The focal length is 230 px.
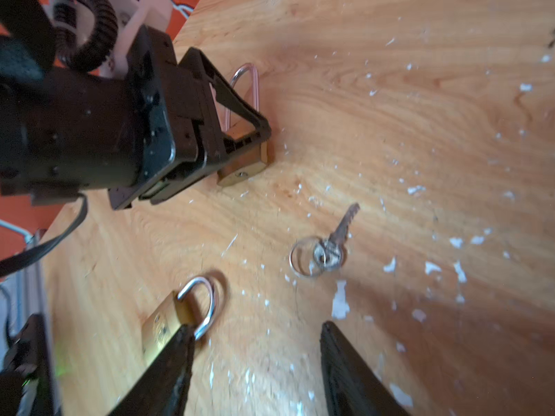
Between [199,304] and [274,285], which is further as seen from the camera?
[199,304]

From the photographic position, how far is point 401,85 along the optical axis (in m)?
0.17

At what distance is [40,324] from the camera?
0.921 feet

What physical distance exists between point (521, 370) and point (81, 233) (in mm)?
446

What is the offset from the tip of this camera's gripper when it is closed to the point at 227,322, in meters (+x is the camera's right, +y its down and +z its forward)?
(-0.027, 0.029, 0.071)

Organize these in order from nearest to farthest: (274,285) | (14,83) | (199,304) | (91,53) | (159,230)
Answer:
(14,83), (91,53), (274,285), (199,304), (159,230)

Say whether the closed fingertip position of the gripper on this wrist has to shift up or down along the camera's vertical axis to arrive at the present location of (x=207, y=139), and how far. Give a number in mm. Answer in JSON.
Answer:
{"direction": "up", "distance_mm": 81}

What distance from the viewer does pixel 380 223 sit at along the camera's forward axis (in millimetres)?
146

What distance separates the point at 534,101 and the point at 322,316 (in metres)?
0.16

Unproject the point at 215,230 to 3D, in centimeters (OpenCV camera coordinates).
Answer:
(-5.6, 1.8, 20.4)

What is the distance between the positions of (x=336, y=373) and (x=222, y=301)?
11.3 centimetres

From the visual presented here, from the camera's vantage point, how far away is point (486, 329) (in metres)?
0.11

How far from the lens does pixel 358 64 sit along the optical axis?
0.20m

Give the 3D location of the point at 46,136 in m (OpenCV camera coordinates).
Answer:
(-0.093, -0.027, 0.085)

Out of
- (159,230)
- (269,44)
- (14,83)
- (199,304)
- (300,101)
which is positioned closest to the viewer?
(14,83)

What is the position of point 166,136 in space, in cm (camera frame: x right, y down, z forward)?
(-5.2, -3.1, 10.3)

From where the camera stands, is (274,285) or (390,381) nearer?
(390,381)

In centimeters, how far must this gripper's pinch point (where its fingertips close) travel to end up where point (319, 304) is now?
6.0

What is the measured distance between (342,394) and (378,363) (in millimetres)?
52

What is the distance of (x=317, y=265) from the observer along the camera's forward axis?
0.15 m

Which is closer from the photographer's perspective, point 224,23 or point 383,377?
point 383,377

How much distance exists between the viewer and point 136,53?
11.1 centimetres

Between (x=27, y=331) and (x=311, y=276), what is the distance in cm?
38.4

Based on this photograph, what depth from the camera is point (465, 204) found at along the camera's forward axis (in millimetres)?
131

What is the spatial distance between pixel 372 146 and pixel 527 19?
109 millimetres

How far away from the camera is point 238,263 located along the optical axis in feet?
0.59

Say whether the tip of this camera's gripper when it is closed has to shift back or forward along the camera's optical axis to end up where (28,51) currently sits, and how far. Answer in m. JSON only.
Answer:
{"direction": "back", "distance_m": 0.021}
